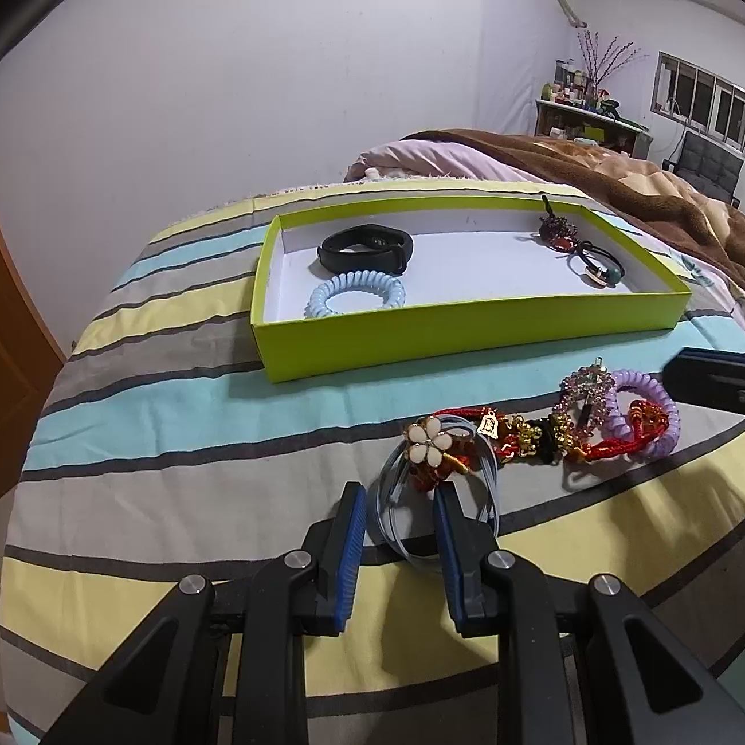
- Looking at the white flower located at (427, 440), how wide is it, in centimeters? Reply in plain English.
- My estimate is 1.4 cm.
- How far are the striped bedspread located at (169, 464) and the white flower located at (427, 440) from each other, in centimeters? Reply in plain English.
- roughly 11.6 cm
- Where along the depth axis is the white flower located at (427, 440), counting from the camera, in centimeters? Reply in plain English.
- The white flower located at (427, 440) sits about 11.9 cm away.
